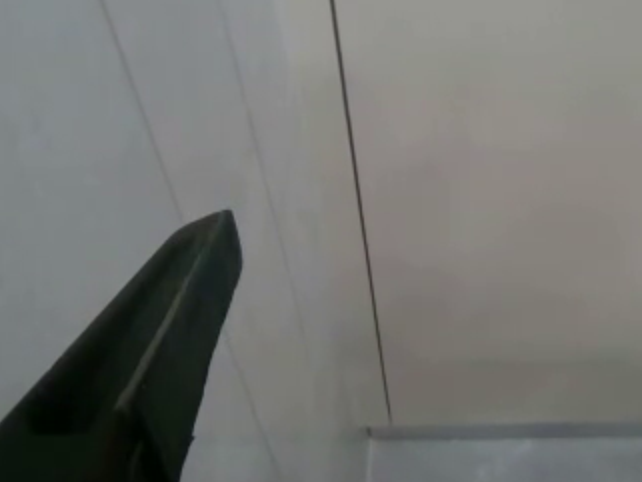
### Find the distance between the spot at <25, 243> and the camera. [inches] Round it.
about 6 in

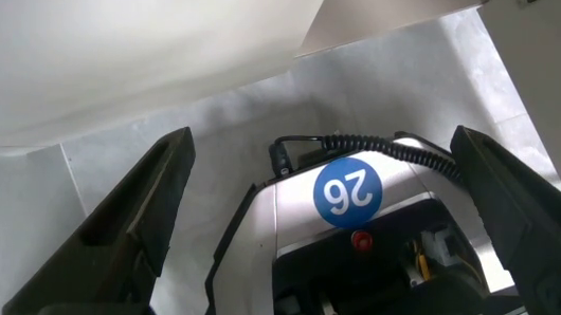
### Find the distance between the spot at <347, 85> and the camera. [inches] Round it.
about 27 in

